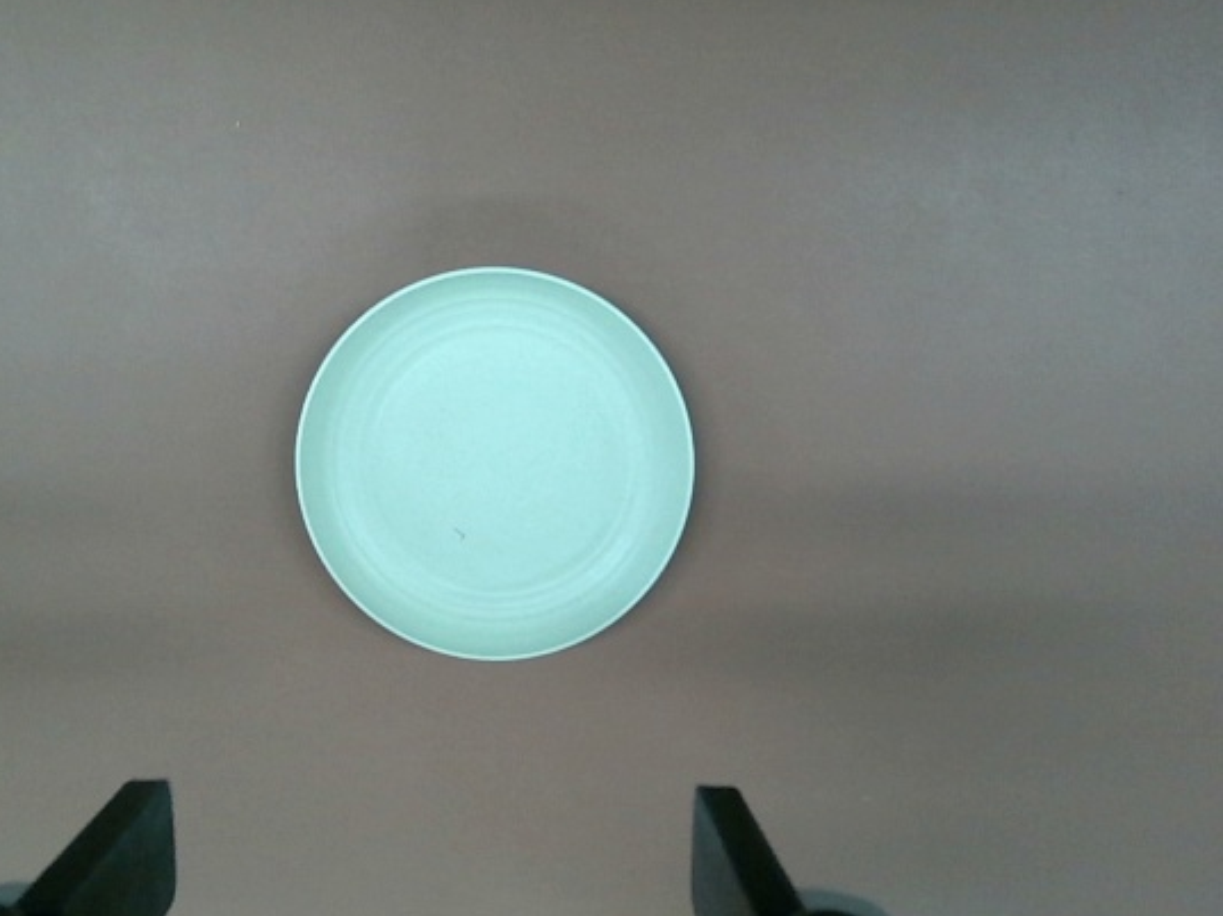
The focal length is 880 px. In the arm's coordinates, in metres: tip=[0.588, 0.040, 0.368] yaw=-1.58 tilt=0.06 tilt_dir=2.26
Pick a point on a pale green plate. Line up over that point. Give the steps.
Pale green plate: at (497, 463)
Where the gripper would land: (504, 490)
Offset right in the picture ≈ -0.003 m
Offset up in the picture ≈ 0.016 m
Picture right, in the arm's axes = (cos(yaw), sin(yaw)) = (cos(-1.58), sin(-1.58)) = (-0.009, -1.000)
Picture up, in the arm's axes = (-sin(yaw), cos(yaw)) = (1.000, -0.009)
Move = offset right × picture right + offset up × picture up = -0.003 × (-0.009, -1.000) + 0.016 × (1.000, -0.009) = (0.016, 0.003) m
Target = tip + move = (0.588, 0.040) + (0.016, 0.003) = (0.604, 0.043) m
Distance to move = √(0.016² + 0.003²) = 0.016 m
Lined up to begin with (within 0.02 m)? 0.016 < 0.02, so yes
